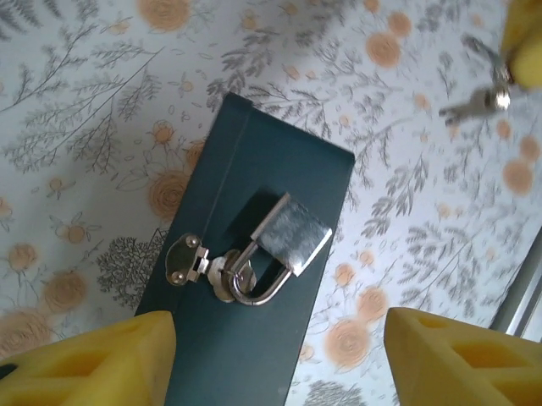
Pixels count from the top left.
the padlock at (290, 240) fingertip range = 0.053 m
